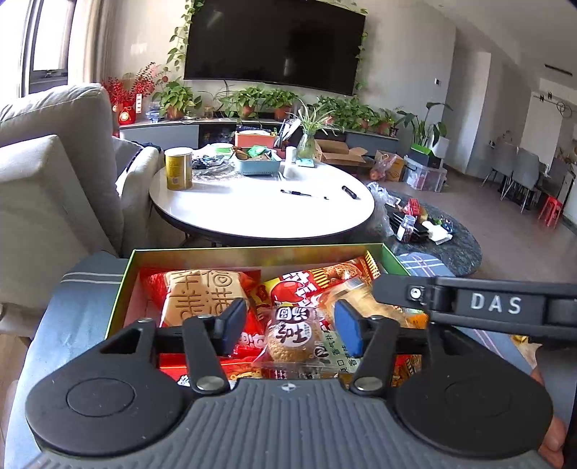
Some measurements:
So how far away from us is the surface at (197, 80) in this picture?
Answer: Around 189.2 cm.
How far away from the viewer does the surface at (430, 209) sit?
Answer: Around 113.3 cm.
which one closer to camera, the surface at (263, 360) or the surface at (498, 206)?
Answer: The surface at (263, 360).
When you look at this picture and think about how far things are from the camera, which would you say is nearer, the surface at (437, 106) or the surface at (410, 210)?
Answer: The surface at (410, 210).
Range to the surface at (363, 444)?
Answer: Around 4.1 cm.
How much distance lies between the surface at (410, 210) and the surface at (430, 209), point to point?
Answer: Around 25.4 cm.
